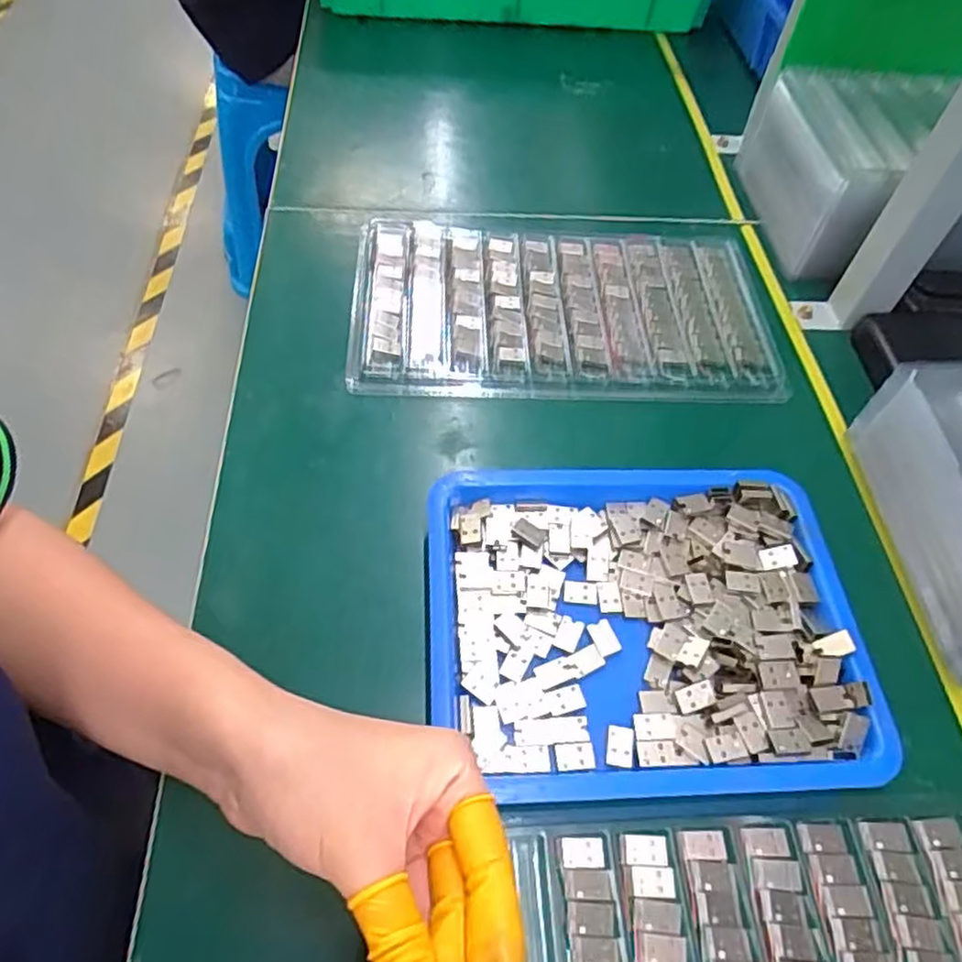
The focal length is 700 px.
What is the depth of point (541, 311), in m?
0.502
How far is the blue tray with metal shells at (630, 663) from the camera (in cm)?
36.1
